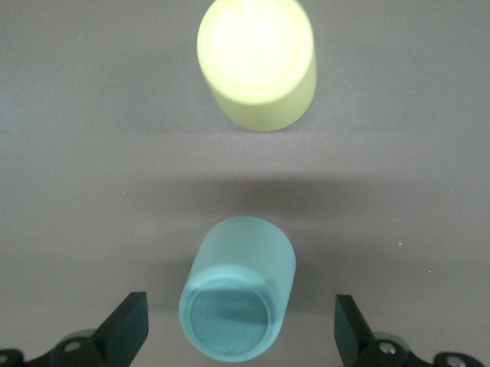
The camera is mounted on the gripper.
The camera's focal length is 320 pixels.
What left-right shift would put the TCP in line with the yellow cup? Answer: Right: 0.7 cm.
